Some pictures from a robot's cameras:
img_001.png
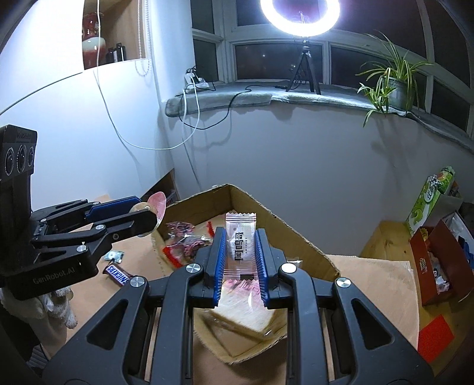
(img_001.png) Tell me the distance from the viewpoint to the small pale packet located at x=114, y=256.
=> 27.2cm.
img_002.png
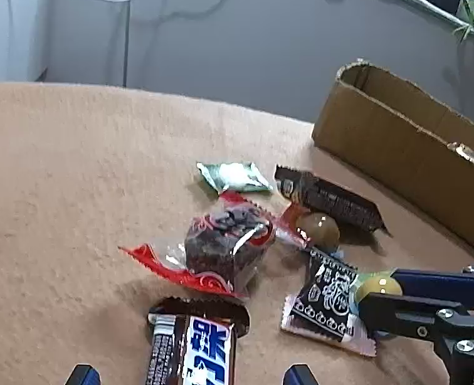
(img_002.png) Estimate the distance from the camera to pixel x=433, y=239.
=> 27.2cm.
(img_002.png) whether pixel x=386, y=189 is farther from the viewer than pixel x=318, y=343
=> Yep.
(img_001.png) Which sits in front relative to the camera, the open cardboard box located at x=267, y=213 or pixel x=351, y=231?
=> The open cardboard box located at x=267, y=213.
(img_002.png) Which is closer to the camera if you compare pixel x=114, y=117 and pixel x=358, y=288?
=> Pixel x=358, y=288.
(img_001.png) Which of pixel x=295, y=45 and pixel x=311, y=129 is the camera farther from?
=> Pixel x=295, y=45.
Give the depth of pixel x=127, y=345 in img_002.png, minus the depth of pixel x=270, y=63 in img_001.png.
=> -94.5cm.
